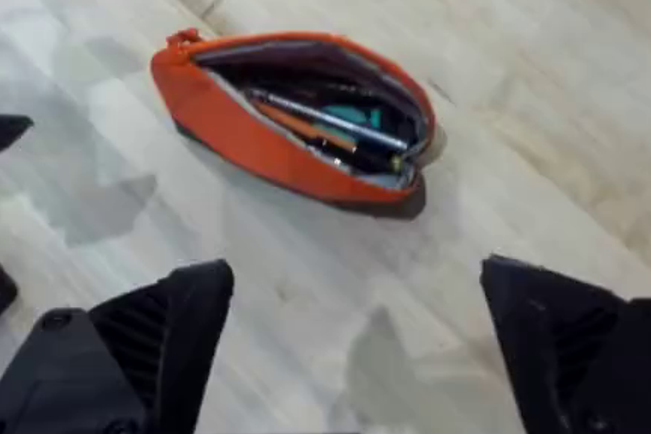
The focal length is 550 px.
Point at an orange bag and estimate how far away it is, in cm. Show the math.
Pixel: (201, 67)
Opposite edges: (153, 56), (422, 150)
Size in pixels = sqrt((422 - 153)^2 + (150 - 56)^2) = 285 px
Actual size: about 21.5 cm
Distance = focal length * actual size / size in pixels = 550 * 21.5 / 285 = 41.5 cm
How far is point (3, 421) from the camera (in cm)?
11.2
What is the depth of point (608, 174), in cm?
42.1
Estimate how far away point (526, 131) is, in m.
0.44
